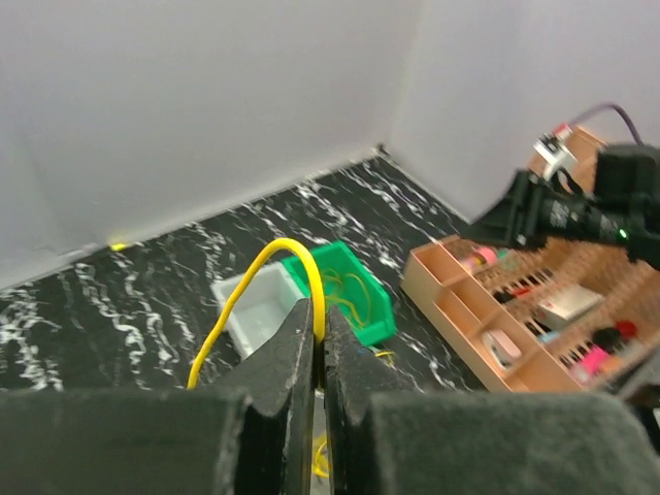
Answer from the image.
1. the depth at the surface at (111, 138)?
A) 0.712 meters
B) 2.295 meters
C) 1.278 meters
A) 0.712 meters
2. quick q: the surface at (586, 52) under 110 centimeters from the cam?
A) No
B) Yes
B) Yes
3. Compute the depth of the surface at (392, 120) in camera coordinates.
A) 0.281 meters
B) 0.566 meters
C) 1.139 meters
C) 1.139 meters
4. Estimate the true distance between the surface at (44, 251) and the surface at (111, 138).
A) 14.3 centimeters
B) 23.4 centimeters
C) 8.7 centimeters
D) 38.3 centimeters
B) 23.4 centimeters
